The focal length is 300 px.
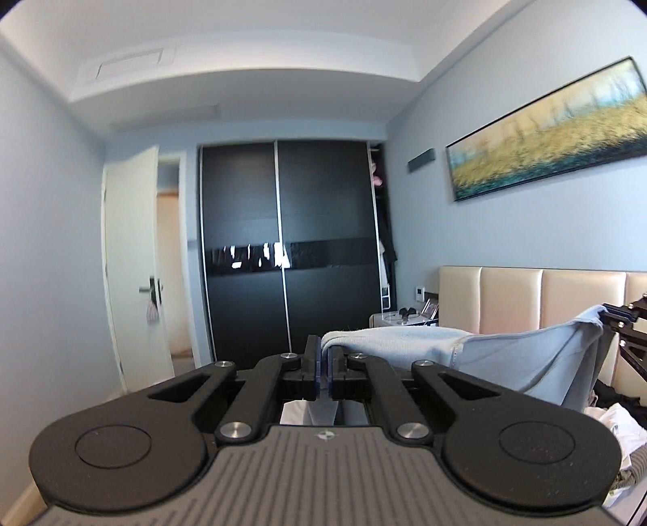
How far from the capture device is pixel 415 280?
2523mm

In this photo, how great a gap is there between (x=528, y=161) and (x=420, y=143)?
1159 millimetres

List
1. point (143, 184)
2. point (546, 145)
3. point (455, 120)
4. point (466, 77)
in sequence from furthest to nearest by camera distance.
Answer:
point (143, 184)
point (455, 120)
point (466, 77)
point (546, 145)

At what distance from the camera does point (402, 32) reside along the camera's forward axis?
171.3 cm

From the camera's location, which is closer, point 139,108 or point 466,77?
point 466,77

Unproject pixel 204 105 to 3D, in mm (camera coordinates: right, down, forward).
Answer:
(-970, -1321, 2007)

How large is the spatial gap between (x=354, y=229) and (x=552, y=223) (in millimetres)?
1836

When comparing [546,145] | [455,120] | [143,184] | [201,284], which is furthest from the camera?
[201,284]

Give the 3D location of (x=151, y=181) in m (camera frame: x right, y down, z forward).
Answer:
(-1.323, -0.687, 1.943)

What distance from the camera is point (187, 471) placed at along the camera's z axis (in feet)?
0.143

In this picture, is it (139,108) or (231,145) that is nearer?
(139,108)

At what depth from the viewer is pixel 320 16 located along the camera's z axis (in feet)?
5.000

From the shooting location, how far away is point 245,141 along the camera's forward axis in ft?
8.170

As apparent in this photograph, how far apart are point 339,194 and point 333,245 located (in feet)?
1.593

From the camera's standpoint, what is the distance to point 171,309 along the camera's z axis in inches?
92.64

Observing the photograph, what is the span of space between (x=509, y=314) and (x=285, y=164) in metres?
2.166

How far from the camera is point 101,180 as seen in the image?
6.616 ft

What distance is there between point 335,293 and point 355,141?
1487 millimetres

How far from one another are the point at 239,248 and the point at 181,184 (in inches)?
30.25

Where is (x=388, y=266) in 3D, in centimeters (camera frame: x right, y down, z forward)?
(60.1, -4.8, 286.7)

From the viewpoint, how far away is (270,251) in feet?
8.467

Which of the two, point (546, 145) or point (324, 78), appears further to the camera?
point (324, 78)

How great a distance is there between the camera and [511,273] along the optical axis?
135.8 cm
